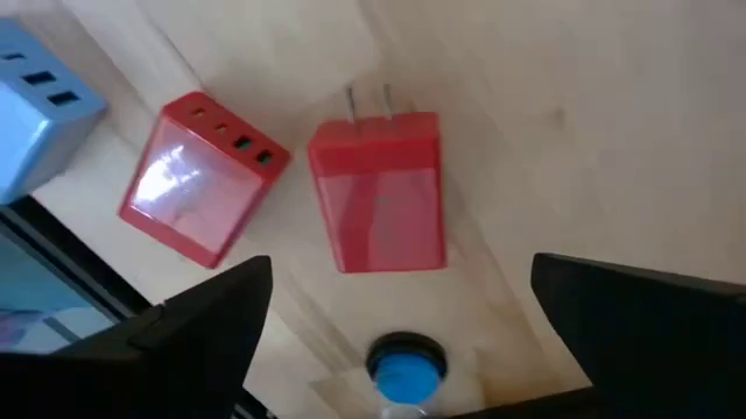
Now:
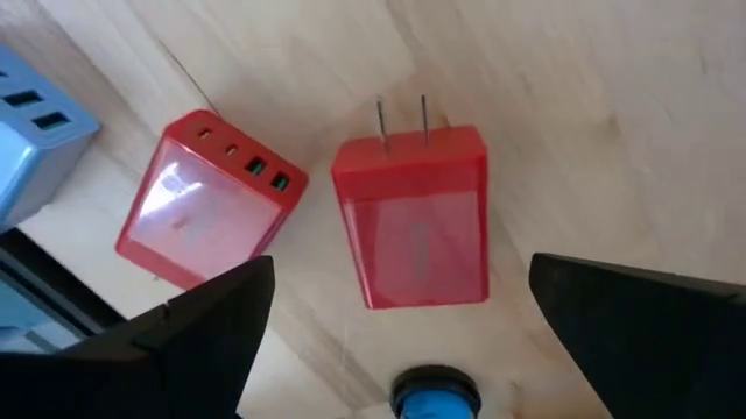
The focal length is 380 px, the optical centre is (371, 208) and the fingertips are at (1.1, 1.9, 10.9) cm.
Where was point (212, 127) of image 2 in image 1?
[205, 107]
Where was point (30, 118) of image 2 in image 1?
[46, 95]
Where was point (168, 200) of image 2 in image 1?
[165, 173]
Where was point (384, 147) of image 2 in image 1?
[354, 129]
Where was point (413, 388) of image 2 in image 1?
[386, 352]
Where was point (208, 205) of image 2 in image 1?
[200, 177]
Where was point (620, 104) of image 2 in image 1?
[565, 99]
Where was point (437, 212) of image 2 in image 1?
[400, 187]
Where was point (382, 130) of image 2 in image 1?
[353, 114]
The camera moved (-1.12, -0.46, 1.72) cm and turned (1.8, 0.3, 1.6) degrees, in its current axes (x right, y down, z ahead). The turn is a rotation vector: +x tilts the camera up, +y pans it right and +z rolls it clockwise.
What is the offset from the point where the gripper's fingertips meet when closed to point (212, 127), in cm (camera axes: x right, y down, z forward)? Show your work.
Match in image 1: (205, 107)
Lens distortion: small
Without the rotation = (205, 107) rotated by (-1.8, -0.3, -1.6) degrees = (201, 124)
Parallax in x = 201 - 212 = -11 px
Pixels from centre = 201 - 371 = -170 px
Depth = (focal length * move right - pixels from centre * move ahead) / parallax = (380 * (-1.12) - (-170) * 1.72) / (-11) = (-425.6 - (-292.4)) / (-11) = -133.2 / (-11) = 12.1 cm
Right of the camera = (x - centre x) * depth / focal length = (212 - 371) * 12.1 / 380 = -5.1 cm
Down from the camera = (y - centre y) * depth / focal length = (127 - 208) * 12.1 / 380 = -2.6 cm
Offset = (right, down, depth) - fingertips = (-5.1, -2.6, 12.1) - (1.1, 1.9, 10.9) = (-6.2, -4.5, 1.2) cm
Between the fingers? no
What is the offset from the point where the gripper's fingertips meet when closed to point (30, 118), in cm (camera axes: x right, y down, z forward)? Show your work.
Match in image 1: (46, 95)
Lens distortion: small
Without the rotation = (46, 95) rotated by (-1.8, -0.3, -1.6) degrees = (42, 116)
Parallax in x = 42 - 30 = 12 px
Pixels from centre = 42 - 371 = -329 px
Depth = (focal length * move right - pixels from centre * move ahead) / parallax = (380 * (-1.12) - (-329) * 1.72) / 12 = (-425.6 - (-565.88)) / 12 = 140.28 / 12 = 11.7 cm
Right of the camera = (x - centre x) * depth / focal length = (30 - 371) * 11.7 / 380 = -10.5 cm
Down from the camera = (y - centre y) * depth / focal length = (118 - 208) * 11.7 / 380 = -2.8 cm
Offset = (right, down, depth) - fingertips = (-10.5, -2.8, 11.7) - (1.1, 1.9, 10.9) = (-11.6, -4.7, 0.8) cm
Between the fingers? no
